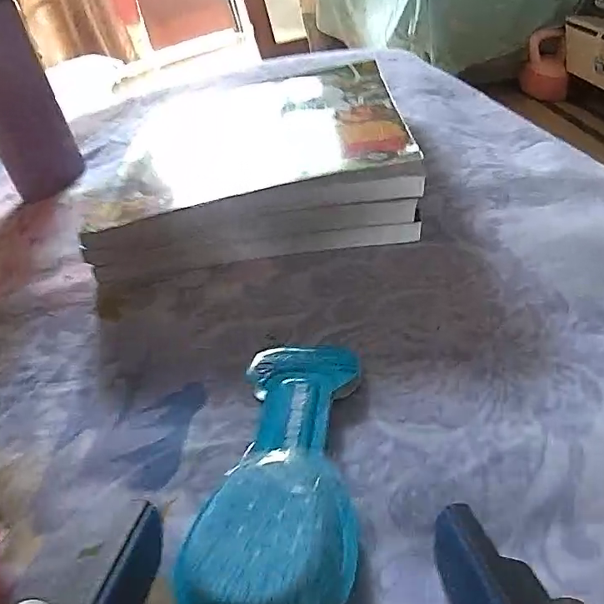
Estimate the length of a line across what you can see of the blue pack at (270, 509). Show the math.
Real size: about 3.8 cm
Endpoints: (198, 509), (356, 509)
Size in the image = 356 - 198 = 158 px
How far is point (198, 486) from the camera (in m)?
0.145
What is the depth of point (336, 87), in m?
0.276
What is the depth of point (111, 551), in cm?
9.0
